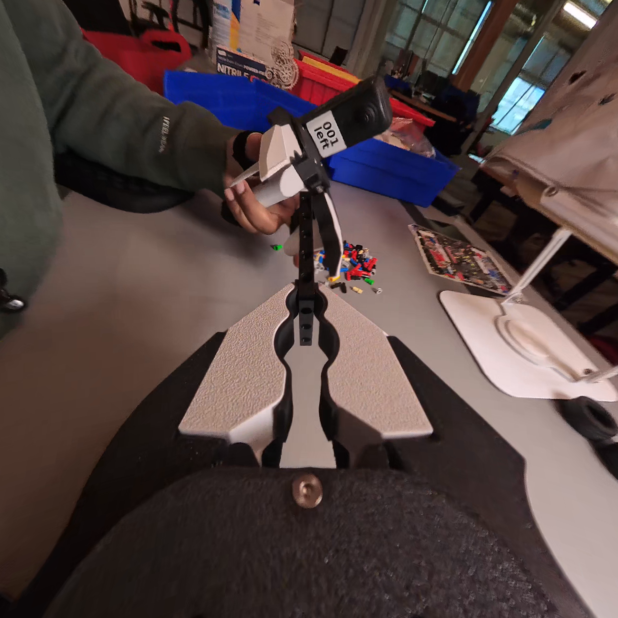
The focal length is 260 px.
(1) Relative to the camera, is pixel <558, 44> nearer than pixel <475, 535>?
[A] No [B] Yes
Solution: A
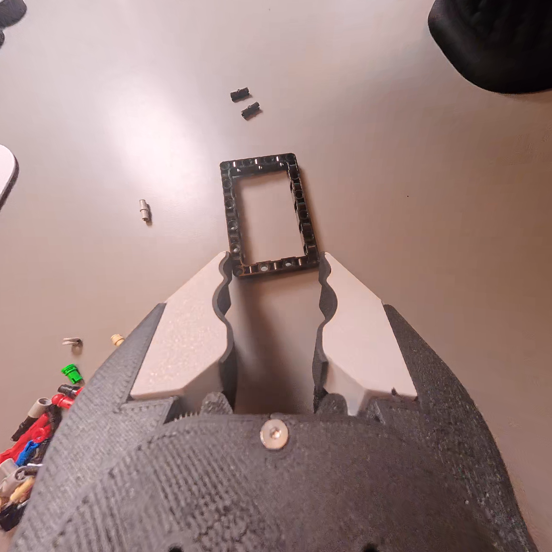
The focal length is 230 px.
(2) Relative to the camera, is pixel <340, 173> nearer than pixel <287, 68>?
[A] No [B] Yes
Solution: B
